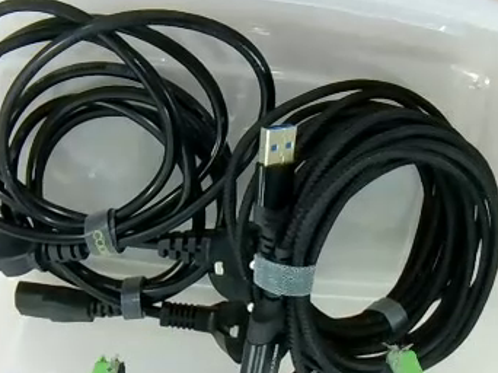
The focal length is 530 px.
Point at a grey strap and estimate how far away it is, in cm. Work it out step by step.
Pixel: (289, 280)
Edges: (253, 272), (312, 283)
Size in the image = sqrt((312 - 253)^2 + (283 - 272)^2) = 60 px
Real size: about 2.2 cm
Distance = focal length * real size / size in the image = 530 * 2.2 / 60 = 19.4 cm
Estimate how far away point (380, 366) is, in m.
0.22
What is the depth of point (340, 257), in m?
0.29
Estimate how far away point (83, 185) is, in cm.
26.7
